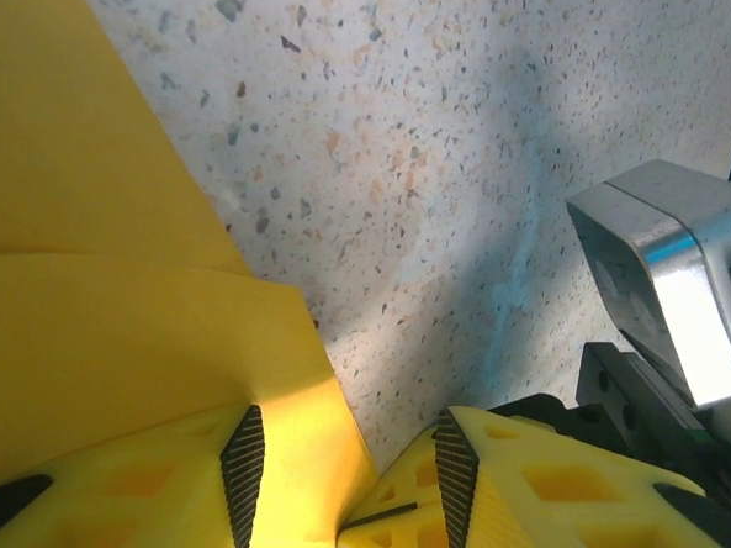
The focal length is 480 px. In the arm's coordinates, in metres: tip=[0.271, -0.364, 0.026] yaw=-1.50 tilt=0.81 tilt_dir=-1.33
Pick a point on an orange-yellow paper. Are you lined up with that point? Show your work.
Orange-yellow paper: pixel (109, 316)
Going straight down, the gripper lands at: (303, 396)
Offset right in the image ≈ -0.035 m
Offset up in the image ≈ 0.032 m
Image right, in the arm's axes = (cos(yaw), sin(yaw)) = (cos(-1.50), sin(-1.50)) = (0.071, -0.997)
Image up, in the arm's axes = (-sin(yaw), cos(yaw)) = (0.997, 0.071)
Move = offset right × image right + offset up × image up = -0.035 × (0.071, -0.997) + 0.032 × (0.997, 0.071) = (0.029, 0.037) m
Goal = tip + move = (0.271, -0.364) + (0.029, 0.037) = (0.300, -0.327) m
Length of the move = √(0.029² + 0.037²) = 0.047 m
Lined up (within 0.02 m)? 0.047 ≥ 0.02, so no
